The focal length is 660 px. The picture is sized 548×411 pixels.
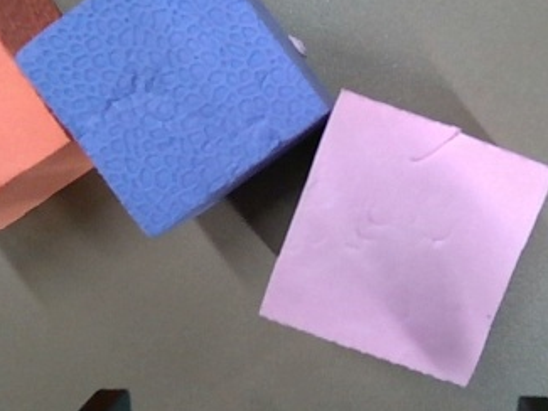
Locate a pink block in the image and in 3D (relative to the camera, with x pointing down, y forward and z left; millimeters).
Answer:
[410, 238], at (9, 168, -36)

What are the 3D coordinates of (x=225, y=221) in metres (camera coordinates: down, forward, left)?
(0.005, 0.235, 0.017)

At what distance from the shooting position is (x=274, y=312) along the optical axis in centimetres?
17.6

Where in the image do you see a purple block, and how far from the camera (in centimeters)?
(174, 74), 17.0 centimeters

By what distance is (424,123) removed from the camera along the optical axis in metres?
0.164

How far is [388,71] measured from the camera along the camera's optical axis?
0.220m

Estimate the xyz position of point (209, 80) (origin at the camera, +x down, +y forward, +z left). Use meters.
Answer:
(-0.032, 0.169, 0.016)

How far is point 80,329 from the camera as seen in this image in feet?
0.816

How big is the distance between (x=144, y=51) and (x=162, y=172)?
1.22 inches

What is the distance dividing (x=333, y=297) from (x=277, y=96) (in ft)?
0.178

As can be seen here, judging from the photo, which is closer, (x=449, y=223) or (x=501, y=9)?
(x=449, y=223)

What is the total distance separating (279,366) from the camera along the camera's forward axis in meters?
0.241

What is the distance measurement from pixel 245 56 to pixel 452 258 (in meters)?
0.075

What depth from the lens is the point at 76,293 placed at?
0.247m

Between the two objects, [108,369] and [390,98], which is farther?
[108,369]

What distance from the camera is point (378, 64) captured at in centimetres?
22.0

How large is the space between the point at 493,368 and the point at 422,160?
0.341 feet

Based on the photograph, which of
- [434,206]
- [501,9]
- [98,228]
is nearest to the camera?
[434,206]

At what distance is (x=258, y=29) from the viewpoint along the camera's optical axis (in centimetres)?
16.5
